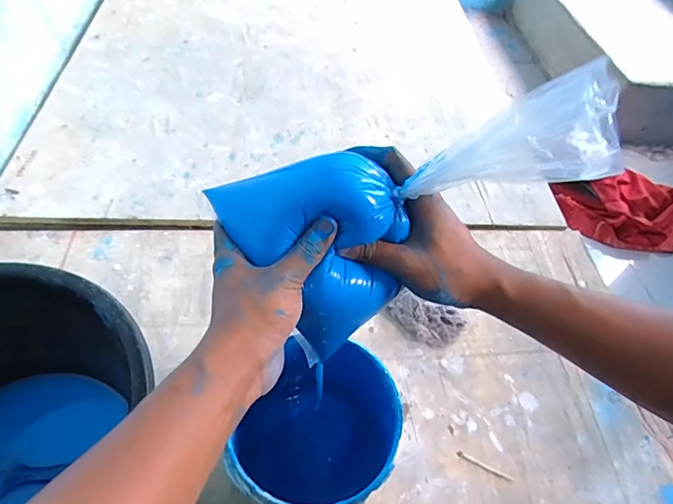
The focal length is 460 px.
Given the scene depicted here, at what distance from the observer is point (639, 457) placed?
2.070ft

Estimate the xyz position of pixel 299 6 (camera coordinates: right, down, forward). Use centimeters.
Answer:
(-10.3, -69.2, 128.3)

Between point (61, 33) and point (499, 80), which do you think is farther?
point (499, 80)

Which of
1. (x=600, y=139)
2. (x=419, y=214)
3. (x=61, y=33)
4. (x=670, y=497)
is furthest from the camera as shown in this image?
(x=61, y=33)

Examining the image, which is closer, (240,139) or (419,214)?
(419,214)

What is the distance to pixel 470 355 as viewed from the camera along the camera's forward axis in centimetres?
71.2

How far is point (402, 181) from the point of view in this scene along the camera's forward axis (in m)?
0.358

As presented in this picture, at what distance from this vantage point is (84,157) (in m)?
0.866

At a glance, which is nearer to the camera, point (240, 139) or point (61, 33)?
point (240, 139)

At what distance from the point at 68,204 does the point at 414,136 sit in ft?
2.244

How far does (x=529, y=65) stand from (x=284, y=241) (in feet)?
4.487

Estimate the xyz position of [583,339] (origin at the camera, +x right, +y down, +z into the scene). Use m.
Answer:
(0.181, 0.064, 0.335)

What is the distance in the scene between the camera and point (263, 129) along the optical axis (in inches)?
38.29

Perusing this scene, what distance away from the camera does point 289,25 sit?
122.2cm

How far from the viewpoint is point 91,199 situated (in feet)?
2.657

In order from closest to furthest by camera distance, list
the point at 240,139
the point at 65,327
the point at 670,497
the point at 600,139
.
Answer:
the point at 600,139, the point at 65,327, the point at 670,497, the point at 240,139

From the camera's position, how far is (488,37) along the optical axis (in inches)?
57.96

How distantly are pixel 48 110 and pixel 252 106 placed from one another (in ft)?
1.351

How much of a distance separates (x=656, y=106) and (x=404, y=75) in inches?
24.24

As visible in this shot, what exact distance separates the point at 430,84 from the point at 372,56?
0.175 m

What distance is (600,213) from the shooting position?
981 mm

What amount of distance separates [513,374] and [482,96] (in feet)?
2.380

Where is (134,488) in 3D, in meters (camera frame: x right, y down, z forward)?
(-0.095, 0.111, 0.214)
